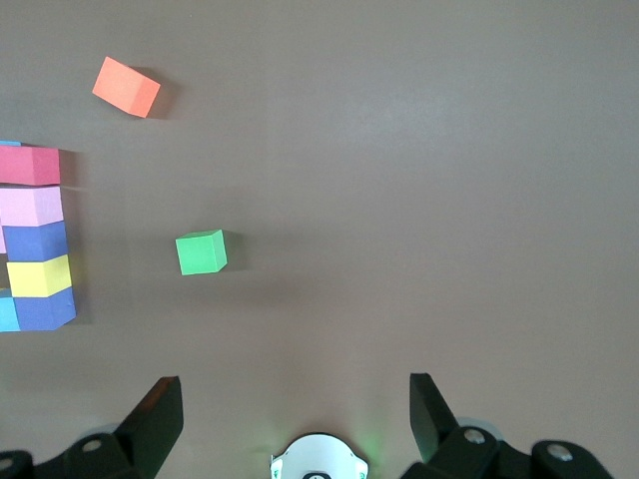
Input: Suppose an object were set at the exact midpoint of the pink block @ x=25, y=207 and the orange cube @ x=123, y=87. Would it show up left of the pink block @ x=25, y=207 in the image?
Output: no
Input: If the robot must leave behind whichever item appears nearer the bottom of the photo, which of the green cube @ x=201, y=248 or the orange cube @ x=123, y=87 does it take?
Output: the orange cube
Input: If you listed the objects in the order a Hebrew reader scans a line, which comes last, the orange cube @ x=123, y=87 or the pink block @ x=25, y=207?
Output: the pink block
